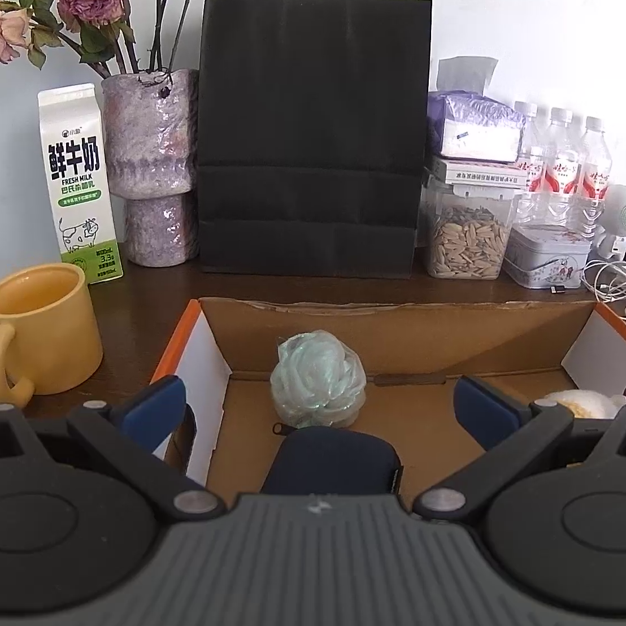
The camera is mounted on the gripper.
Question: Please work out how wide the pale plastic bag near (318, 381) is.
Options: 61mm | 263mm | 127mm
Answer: 61mm

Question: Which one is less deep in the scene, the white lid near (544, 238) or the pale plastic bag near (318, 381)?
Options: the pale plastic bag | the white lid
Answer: the pale plastic bag

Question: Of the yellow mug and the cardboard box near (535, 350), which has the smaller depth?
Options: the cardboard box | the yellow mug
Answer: the yellow mug

